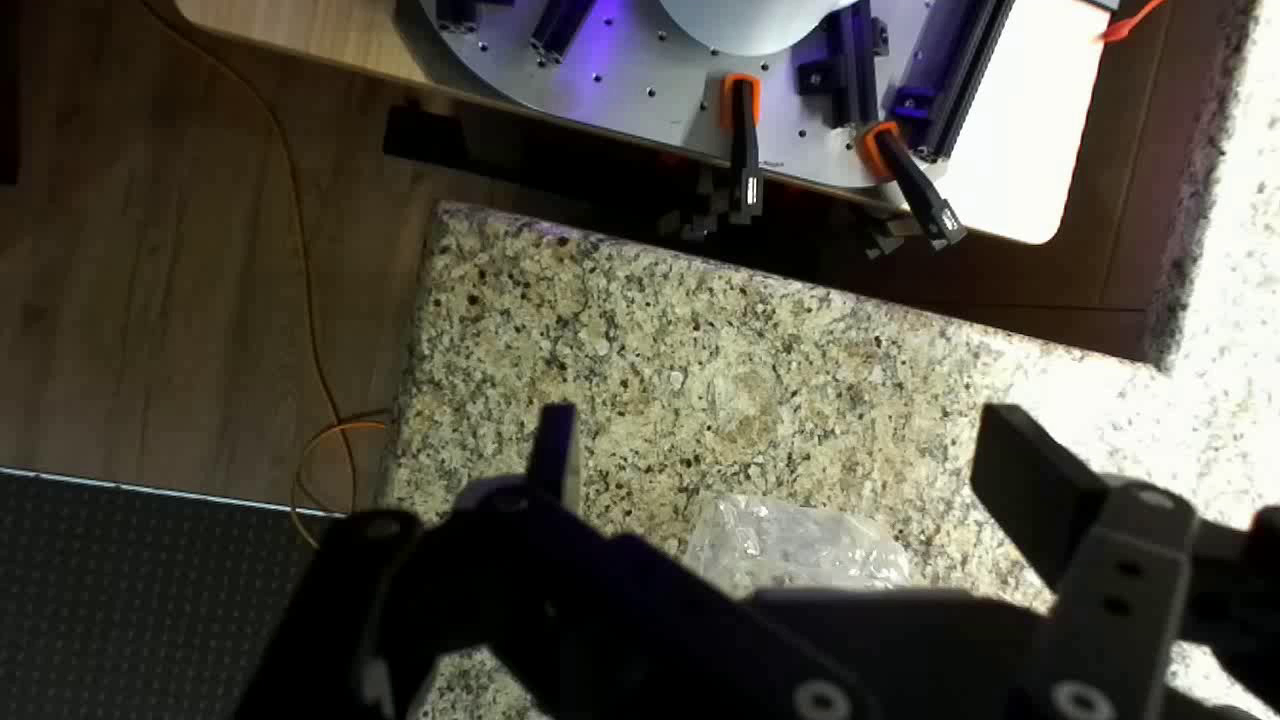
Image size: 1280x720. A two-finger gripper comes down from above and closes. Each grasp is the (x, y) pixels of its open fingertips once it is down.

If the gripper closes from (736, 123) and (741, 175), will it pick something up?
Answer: No

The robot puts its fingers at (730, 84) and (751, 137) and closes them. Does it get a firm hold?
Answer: No

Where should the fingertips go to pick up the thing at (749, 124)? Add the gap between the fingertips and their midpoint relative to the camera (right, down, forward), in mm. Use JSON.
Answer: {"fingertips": [[715, 147], [762, 151]], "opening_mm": 36, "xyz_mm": [68, -152, 524]}

